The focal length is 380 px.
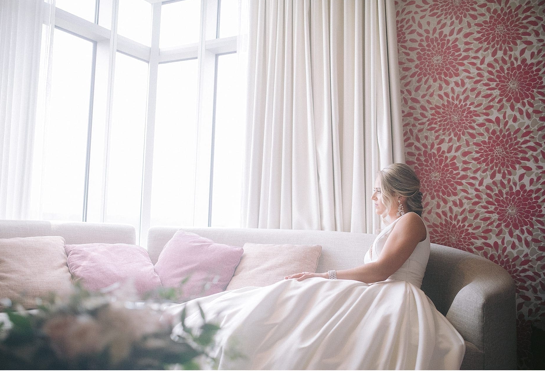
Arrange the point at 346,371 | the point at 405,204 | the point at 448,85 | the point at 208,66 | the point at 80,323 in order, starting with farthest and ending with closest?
1. the point at 208,66
2. the point at 448,85
3. the point at 405,204
4. the point at 346,371
5. the point at 80,323

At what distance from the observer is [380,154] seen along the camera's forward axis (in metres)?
2.45

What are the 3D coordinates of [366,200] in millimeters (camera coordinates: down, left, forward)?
(94, -620, 2494)

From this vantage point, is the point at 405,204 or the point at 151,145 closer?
the point at 405,204

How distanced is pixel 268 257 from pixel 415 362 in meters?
1.05

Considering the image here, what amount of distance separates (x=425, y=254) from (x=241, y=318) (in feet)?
3.13

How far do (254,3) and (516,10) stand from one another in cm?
172

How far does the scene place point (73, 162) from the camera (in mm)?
2952

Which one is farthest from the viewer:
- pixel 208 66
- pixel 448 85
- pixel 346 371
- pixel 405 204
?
pixel 208 66

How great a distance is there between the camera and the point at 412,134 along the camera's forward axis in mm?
2497

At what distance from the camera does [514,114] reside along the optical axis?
221 centimetres

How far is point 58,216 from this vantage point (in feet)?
9.48

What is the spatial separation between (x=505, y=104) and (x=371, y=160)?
83 centimetres

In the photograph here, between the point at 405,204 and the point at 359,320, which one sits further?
the point at 405,204

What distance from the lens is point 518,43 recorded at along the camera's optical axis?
2.21 metres

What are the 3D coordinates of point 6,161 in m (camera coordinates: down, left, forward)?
(-0.17, 1.81, 2.57)

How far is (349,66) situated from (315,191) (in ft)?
2.91

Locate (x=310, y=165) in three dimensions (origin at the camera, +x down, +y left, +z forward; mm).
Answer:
(-145, -264, 2635)

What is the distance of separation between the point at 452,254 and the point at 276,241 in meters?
1.01

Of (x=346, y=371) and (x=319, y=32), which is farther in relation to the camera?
(x=319, y=32)

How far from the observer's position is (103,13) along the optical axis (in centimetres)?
308

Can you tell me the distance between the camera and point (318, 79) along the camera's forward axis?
8.73ft

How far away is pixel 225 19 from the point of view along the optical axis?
317 centimetres
